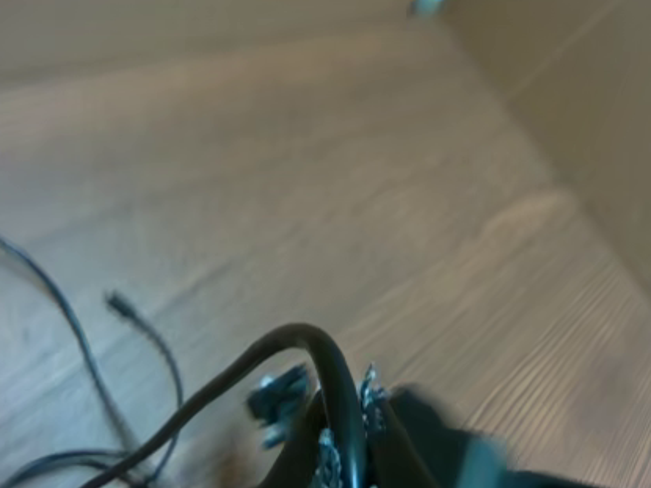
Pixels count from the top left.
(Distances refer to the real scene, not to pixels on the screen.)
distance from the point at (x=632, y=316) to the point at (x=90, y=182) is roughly 78 cm
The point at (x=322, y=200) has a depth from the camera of 61 cm.
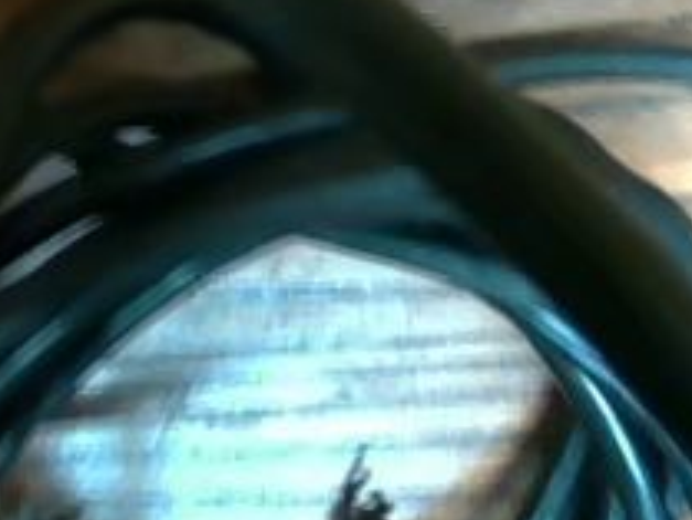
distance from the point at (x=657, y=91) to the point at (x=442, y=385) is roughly 4 cm
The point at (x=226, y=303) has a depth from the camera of 12 cm.
